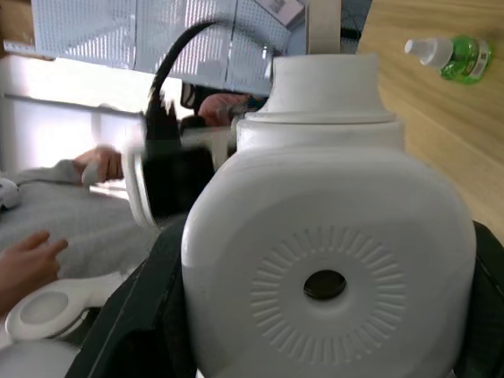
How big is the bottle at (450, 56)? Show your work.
Actual span ~ 8.2 cm
Edge pixels: (406, 45), (487, 65)
Span in pixels = sqrt((487 - 406)**2 + (65 - 45)**2) = 83 px
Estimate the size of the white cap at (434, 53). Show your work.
Actual span ~ 4.3 cm
Edge pixels: (407, 53), (452, 53)
Span in pixels = 452 - 407 = 45 px
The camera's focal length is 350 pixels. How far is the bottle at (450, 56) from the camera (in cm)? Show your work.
Depth = focal length * actual span / span in pixels = 350 * 8.2 / 83 = 34.6 cm
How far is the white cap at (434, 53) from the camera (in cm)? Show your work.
Depth = focal length * actual span / span in pixels = 350 * 4.3 / 45 = 33.4 cm
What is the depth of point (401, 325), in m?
0.07
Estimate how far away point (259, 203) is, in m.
0.06
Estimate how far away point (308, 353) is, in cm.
7.1
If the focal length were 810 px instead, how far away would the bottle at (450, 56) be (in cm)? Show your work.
Depth = focal length * actual span / span in pixels = 810 * 8.2 / 83 = 80.0 cm
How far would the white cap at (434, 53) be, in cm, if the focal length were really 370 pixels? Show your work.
Depth = focal length * actual span / span in pixels = 370 * 4.3 / 45 = 35.4 cm
